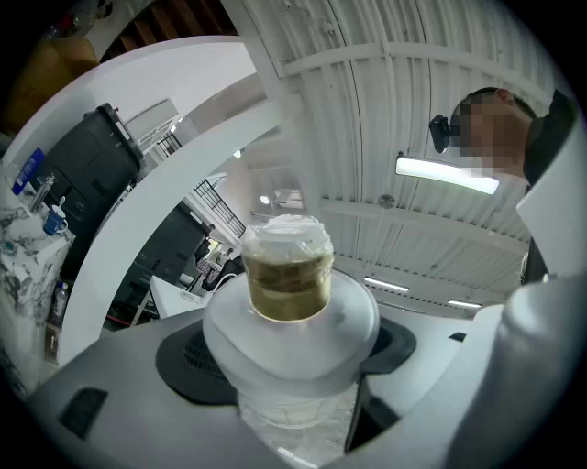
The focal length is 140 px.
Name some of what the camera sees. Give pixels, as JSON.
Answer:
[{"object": "clear plastic bottle", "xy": [289, 275]}]

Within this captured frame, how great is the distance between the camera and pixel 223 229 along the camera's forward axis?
261.52 inches

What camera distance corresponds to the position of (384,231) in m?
2.123

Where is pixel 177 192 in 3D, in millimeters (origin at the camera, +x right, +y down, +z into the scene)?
(-563, -208, 563)

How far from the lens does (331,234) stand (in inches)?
116.96

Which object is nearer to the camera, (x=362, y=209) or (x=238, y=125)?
(x=238, y=125)

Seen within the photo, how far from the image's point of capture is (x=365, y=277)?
10.361ft

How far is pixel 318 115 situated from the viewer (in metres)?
1.252

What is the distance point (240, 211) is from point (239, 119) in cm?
702.8

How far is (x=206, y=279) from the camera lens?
6.413ft

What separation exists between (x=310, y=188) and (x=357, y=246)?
1799 millimetres

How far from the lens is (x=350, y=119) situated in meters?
1.132

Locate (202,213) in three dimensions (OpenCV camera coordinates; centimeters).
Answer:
(-404.1, -94.2, 568.6)

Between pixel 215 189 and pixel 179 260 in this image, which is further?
pixel 215 189

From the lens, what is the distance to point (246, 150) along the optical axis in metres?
5.971

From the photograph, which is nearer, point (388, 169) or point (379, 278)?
point (388, 169)

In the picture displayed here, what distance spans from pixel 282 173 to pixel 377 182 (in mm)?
5236

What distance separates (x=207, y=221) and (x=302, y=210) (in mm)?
4595
